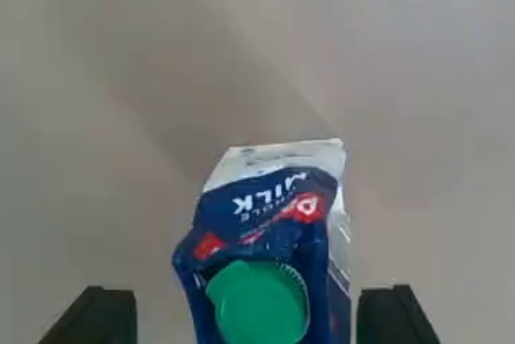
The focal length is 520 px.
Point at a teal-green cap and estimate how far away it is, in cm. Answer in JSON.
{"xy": [257, 297], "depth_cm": 17.7}
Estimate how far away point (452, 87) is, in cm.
33.9
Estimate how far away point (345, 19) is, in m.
0.33
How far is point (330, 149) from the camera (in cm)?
33.5
